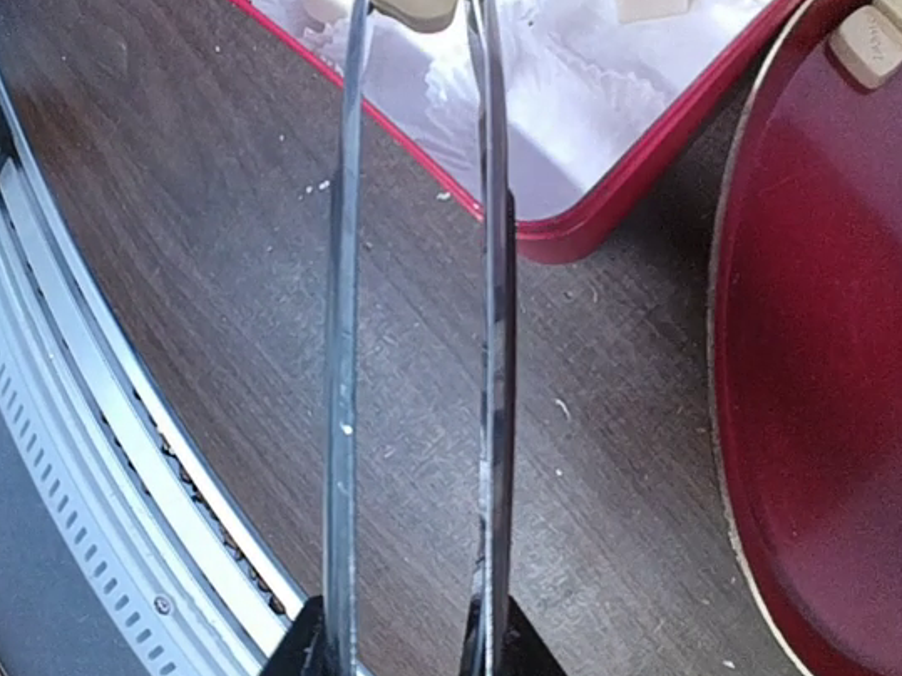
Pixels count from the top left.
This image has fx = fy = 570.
- In this picture, the red plate @ (819, 323) is left of the gripper or right?
= right
- How far vertically does the red plate @ (819, 323) sit from the gripper's forward line, in the gripper's own frame? Use mm. Number only. Count up as positive.
= 23
- Tell me the distance from the viewpoint to the red plate @ (819, 323). Use mm. Number only.
= 152
